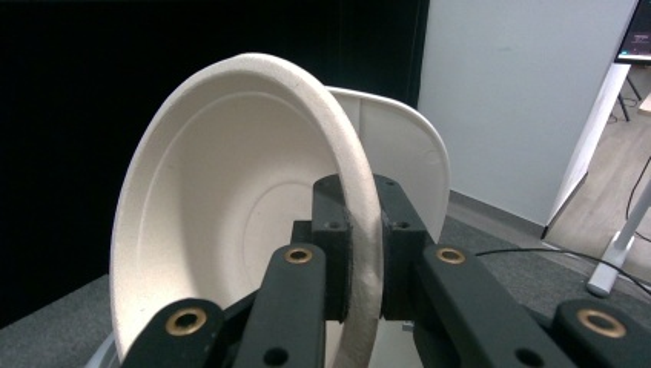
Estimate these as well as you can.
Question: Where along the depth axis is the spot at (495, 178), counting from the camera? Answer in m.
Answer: 1.66

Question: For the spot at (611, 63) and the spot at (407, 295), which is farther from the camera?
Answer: spot at (611, 63)

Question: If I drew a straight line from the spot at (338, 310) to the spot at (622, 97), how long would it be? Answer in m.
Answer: 4.28

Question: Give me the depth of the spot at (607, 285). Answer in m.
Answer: 1.30

